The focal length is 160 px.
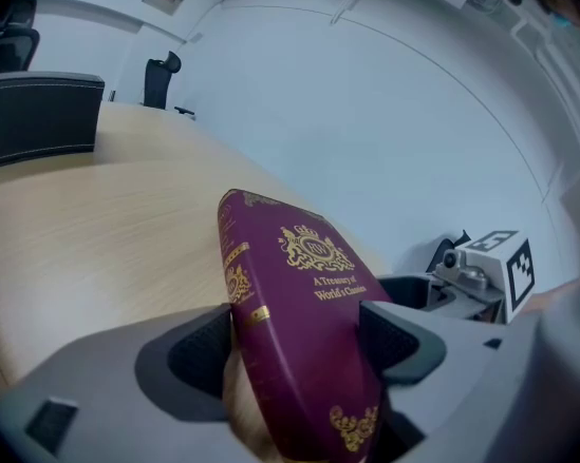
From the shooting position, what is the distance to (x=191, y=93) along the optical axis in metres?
1.331

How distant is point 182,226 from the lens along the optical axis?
0.474 ft

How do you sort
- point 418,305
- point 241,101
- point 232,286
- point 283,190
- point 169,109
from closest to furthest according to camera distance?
point 232,286, point 418,305, point 283,190, point 241,101, point 169,109

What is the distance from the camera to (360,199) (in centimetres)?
114.2

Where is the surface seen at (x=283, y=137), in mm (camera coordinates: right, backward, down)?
(-56, -1192, -776)

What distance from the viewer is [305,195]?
1286mm

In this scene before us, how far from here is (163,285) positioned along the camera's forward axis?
0.311ft

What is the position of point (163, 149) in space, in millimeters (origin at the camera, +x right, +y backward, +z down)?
(-240, -233, -152)

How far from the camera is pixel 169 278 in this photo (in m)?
0.101

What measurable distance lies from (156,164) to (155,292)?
0.688 feet

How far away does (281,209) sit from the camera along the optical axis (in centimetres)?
13.9

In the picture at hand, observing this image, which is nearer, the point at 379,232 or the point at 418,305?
the point at 418,305

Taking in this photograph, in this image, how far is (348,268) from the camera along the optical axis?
12.6 cm

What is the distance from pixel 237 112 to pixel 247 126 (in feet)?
0.663

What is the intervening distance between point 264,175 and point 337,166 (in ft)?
2.909

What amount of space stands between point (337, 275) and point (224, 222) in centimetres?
10.9

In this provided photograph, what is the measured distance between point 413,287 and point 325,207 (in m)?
1.138

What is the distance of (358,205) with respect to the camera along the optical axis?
1159mm

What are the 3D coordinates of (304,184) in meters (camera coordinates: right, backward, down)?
(0.120, -1.259, -0.389)

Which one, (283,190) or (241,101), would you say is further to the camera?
(241,101)

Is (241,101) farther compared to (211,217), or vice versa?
(241,101)

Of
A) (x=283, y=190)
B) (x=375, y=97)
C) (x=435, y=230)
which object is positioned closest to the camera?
(x=283, y=190)

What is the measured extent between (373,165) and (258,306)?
1.257 meters
